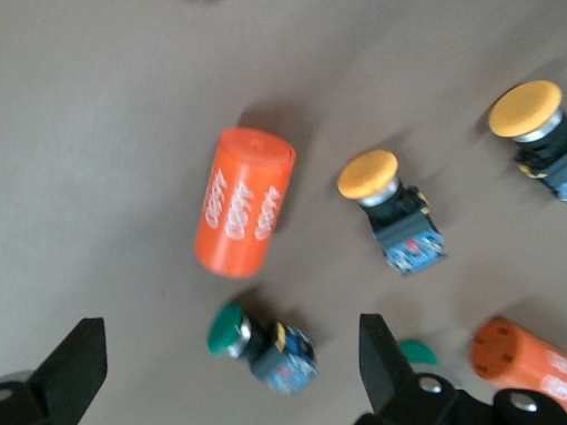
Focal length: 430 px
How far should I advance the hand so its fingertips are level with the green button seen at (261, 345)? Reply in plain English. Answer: Moving straight along its axis, the tool tip reaches the level of the green button seen at (261, 345) after 14.2 centimeters.
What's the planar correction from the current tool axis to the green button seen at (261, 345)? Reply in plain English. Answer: The alignment correction needed for the green button seen at (261, 345) in the end effector's frame is 1.0 centimeters right and 8.4 centimeters down.
